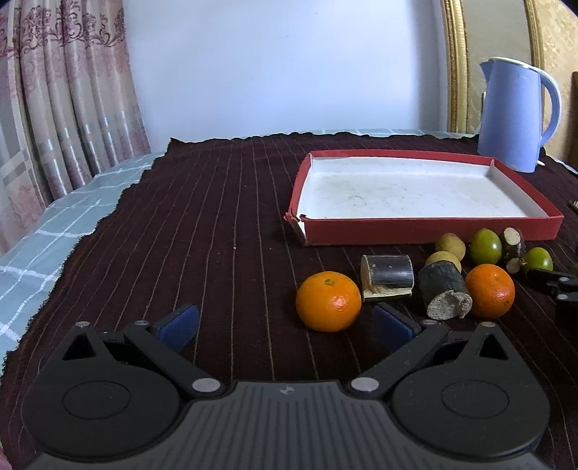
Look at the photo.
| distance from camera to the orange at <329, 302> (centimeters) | 15.5 |
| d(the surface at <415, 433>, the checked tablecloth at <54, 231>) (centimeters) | 54.4 |
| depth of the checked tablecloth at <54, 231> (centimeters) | 35.2 |
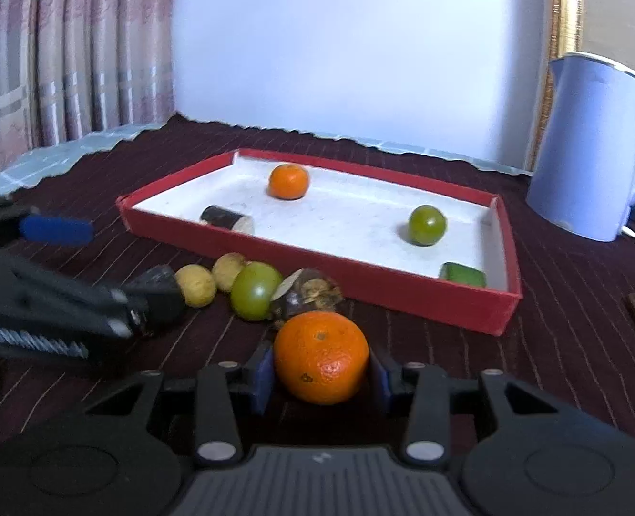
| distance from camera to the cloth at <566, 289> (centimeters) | 24.4 |
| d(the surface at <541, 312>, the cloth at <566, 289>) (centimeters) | 5.5 |
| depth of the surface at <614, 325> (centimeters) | 20.2 |
